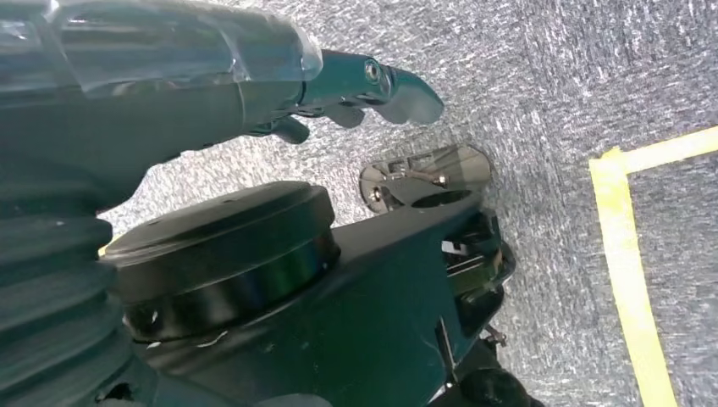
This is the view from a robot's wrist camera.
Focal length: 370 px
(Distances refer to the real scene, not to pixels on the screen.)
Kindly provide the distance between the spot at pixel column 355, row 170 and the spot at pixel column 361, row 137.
57mm or so.
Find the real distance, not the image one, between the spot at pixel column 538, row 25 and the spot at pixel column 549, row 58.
Just about 49mm.
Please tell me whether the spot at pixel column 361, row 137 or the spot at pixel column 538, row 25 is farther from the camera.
The spot at pixel column 361, row 137.
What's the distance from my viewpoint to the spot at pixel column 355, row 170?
Close to 627mm.
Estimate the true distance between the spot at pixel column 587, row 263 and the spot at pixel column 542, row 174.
Estimated: 155mm.
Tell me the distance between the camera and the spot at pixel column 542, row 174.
Around 544mm.
